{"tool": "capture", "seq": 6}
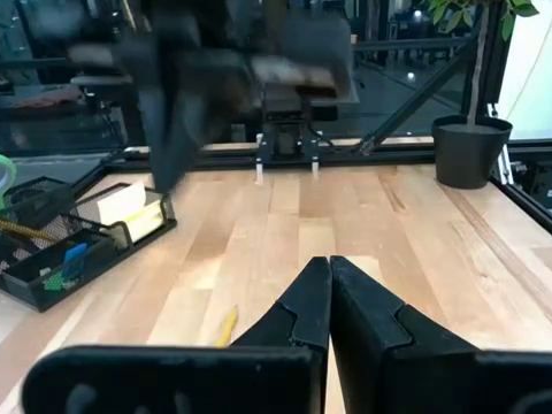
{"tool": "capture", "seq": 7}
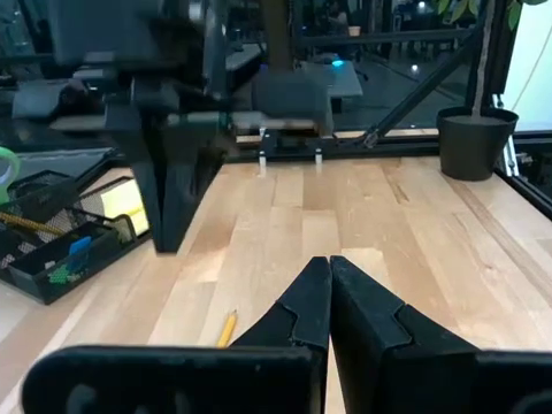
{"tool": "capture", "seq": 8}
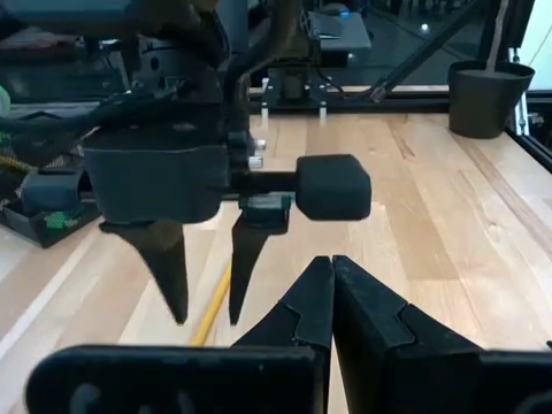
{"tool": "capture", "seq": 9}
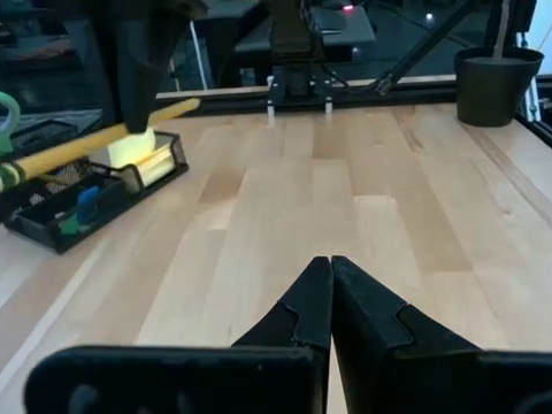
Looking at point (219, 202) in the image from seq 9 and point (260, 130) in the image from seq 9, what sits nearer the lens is point (219, 202) in the image from seq 9.
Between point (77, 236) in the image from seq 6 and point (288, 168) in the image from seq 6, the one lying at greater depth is point (288, 168) in the image from seq 6.
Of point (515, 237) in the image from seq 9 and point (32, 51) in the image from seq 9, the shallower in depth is point (515, 237) in the image from seq 9.
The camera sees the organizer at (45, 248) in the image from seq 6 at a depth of 44.5 cm.
